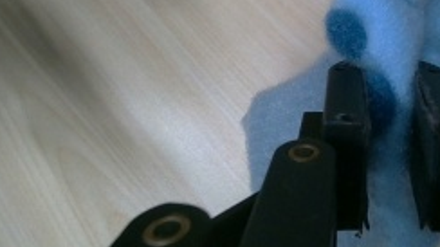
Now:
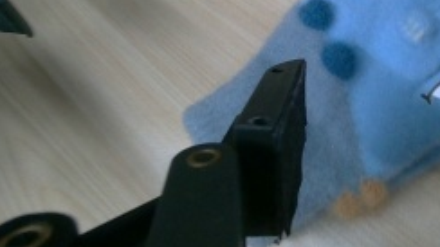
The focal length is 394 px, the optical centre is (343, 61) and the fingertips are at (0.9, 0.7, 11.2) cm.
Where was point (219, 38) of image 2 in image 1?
[251, 26]
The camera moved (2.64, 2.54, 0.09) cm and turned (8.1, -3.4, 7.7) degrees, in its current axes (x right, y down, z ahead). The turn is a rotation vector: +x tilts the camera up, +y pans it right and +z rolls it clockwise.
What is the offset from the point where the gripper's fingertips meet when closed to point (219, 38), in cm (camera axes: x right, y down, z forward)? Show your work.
Same point in image 1: (251, 26)
Lens distortion: small
With the camera's turn undone = (251, 26) rotated by (-8.1, 3.4, -7.7) degrees = (275, 93)
Parallax in x = 275 - 219 = 56 px
Pixels from centre = 275 - 343 = -68 px
Depth = (focal length * move right - pixels from centre * move ahead) / parallax = (394 * 2.64 - (-68) * 0.09) / 56 = (1040.16 - (-6.12)) / 56 = 1046.28 / 56 = 18.7 cm
Right of the camera = (x - centre x) * depth / focal length = (219 - 343) * 18.7 / 394 = -5.9 cm
Down from the camera = (y - centre y) * depth / focal length = (38 - 61) * 18.7 / 394 = -1.1 cm
From the fingertips = (right, down, depth) - fingertips = (-5.9, -1.1, 18.7) - (0.9, 0.7, 11.2) = (-6.8, -1.8, 7.5) cm
Would the fingertips close on that exact spot? no
